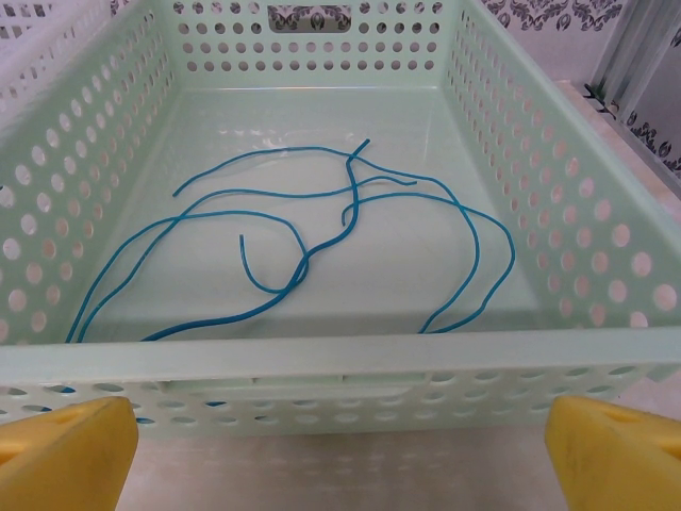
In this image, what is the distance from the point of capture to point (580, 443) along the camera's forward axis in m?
0.082

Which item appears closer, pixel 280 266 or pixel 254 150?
pixel 280 266

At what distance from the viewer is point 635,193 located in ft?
0.501

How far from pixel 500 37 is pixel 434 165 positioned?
3.50 inches

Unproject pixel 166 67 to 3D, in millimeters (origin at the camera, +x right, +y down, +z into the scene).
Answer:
(-140, -155, 335)

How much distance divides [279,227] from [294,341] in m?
0.156

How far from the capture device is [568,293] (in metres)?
0.189

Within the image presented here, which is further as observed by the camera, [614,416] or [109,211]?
[109,211]

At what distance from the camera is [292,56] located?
35.7 cm

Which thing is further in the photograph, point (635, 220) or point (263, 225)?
point (263, 225)

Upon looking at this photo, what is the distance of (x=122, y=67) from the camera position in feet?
0.870

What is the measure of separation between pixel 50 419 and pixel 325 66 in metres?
0.353

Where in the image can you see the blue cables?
[303,256]

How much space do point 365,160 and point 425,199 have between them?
0.058 meters

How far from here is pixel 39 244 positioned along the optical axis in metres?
0.184

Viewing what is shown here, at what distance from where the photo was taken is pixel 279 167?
0.297 metres

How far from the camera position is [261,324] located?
0.207 meters

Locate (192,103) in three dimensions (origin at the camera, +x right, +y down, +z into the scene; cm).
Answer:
(-12.7, -13.3, 35.5)

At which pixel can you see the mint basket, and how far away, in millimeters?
[341,367], 103 millimeters
